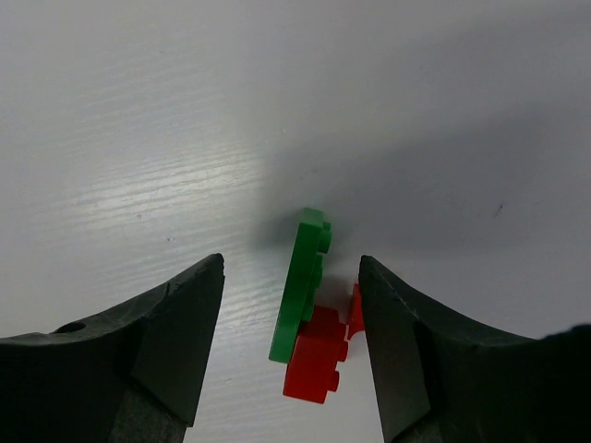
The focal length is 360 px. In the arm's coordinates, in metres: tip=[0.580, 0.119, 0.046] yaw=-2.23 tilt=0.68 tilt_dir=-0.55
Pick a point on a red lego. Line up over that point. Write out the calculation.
Red lego: at (316, 354)
Going straight down, the gripper lands at: (290, 264)
Gap right in the image ~ 0.012 m
Gap up in the image ~ -0.038 m
Image right, in the arm's axes = (cos(yaw), sin(yaw)) = (cos(-2.23), sin(-2.23)) = (-0.612, -0.790)
Image up, in the arm's axes = (-sin(yaw), cos(yaw)) = (0.790, -0.612)
Move = gap right * image right + gap up * image up = 0.012 * (-0.612, -0.790) + (-0.038) * (0.790, -0.612) = (-0.037, 0.014) m
New position = tip + move = (0.580, 0.119) + (-0.037, 0.014) = (0.543, 0.133) m
Length of the move = sqrt((-0.037)**2 + 0.014**2) = 0.040 m
Lined up before the move (within 0.02 m)? 0.040 >= 0.02, so no
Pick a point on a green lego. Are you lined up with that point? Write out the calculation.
Green lego: at (304, 287)
Going straight down, the gripper lands at: (290, 264)
Gap right in the image ~ 0.007 m
Gap up in the image ~ -0.007 m
Image right, in the arm's axes = (cos(yaw), sin(yaw)) = (cos(-2.23), sin(-2.23)) = (-0.612, -0.790)
Image up, in the arm's axes = (-sin(yaw), cos(yaw)) = (0.790, -0.612)
Move = gap right * image right + gap up * image up = 0.007 * (-0.612, -0.790) + (-0.007) * (0.790, -0.612) = (-0.010, -0.001) m
New position = tip + move = (0.580, 0.119) + (-0.010, -0.001) = (0.570, 0.118) m
Length of the move = sqrt((-0.010)**2 + (-0.001)**2) = 0.010 m
Lined up (within 0.02 m)? 0.010 < 0.02, so yes
